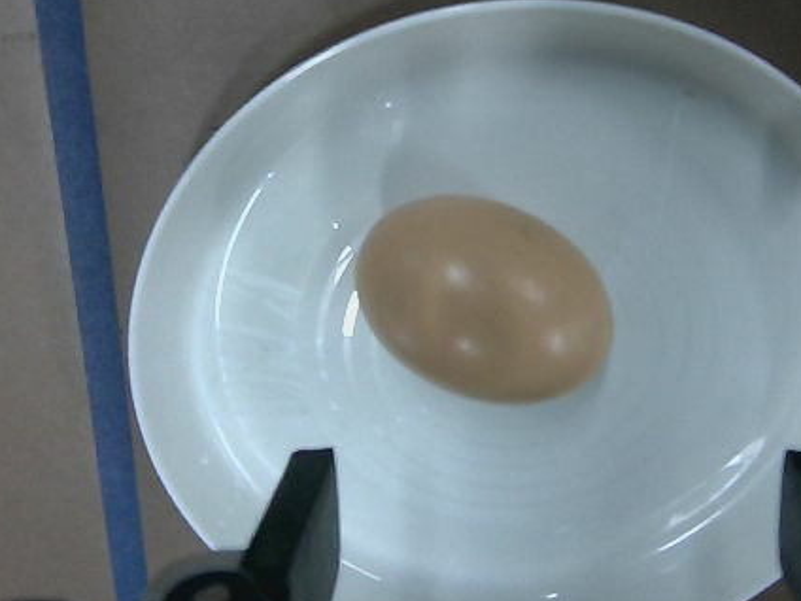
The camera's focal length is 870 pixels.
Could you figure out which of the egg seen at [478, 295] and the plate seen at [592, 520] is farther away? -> plate
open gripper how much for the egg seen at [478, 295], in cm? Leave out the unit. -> 6.8
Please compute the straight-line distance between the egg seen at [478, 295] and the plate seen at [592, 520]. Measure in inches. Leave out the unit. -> 3.1
